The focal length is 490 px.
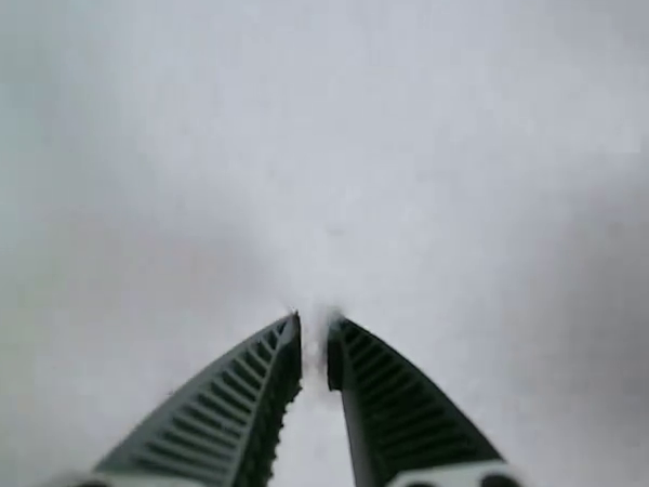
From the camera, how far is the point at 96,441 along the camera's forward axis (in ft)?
0.564

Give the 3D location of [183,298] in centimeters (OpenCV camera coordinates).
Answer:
(-4.9, 1.9, 17.1)

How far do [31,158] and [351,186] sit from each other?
11.5 centimetres

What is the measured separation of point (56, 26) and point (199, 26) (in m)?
0.054

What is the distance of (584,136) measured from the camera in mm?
166

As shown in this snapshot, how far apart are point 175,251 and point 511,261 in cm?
11.6

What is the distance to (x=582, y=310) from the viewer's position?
164mm

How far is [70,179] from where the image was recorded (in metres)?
0.176

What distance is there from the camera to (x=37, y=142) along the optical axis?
6.99 inches

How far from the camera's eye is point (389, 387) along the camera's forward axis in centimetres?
10.3

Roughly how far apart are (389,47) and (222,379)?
0.126 metres

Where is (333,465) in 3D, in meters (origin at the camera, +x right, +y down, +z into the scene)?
(0.003, 0.076, 0.168)

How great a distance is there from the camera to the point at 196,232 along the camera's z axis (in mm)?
172

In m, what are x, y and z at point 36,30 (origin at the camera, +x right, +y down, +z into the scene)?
(-0.106, -0.078, 0.180)

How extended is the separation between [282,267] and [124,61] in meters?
0.094

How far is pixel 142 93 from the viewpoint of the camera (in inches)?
6.92

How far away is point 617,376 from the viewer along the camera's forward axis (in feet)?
0.540

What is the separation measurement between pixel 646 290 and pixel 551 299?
0.032m
